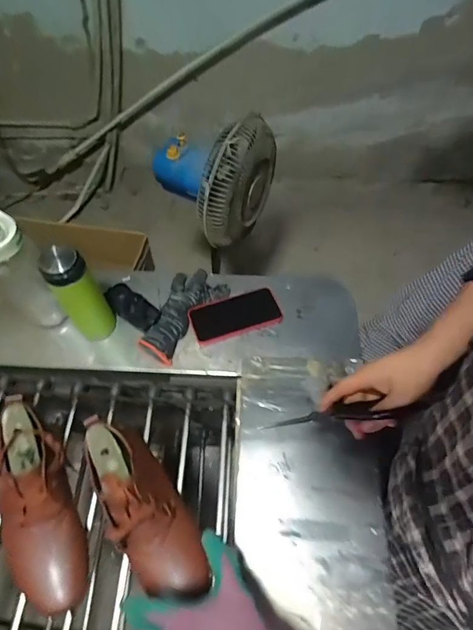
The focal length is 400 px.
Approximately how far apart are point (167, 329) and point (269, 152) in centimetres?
40.5

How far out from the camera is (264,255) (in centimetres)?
203.5

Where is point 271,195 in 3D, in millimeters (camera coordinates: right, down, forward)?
(154, -518, 1752)

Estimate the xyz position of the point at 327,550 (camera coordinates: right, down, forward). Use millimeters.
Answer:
(122, 314, 540)

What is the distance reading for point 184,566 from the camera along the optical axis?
0.542m

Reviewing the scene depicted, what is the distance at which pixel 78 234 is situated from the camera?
972mm

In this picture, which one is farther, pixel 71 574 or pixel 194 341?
pixel 194 341

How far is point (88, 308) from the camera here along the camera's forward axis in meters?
0.665

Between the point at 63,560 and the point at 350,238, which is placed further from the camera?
the point at 350,238

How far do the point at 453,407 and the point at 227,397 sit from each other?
0.408 metres

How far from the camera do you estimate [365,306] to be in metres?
2.306

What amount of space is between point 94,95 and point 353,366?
1298mm

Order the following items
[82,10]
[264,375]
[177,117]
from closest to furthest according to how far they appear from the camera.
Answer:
[264,375]
[82,10]
[177,117]

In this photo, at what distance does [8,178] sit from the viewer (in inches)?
65.72

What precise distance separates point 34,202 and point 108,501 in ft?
5.451

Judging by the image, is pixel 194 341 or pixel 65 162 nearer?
pixel 194 341

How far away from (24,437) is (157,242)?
142.5cm

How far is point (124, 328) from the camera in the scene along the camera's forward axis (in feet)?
2.345

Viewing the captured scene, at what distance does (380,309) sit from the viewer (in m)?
2.307

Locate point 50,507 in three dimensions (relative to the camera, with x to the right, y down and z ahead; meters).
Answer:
(-0.243, 0.253, 0.530)

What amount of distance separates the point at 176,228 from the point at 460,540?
1.631 m

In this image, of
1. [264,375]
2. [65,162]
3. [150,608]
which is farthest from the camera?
[65,162]

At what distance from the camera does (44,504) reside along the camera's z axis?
0.525 metres
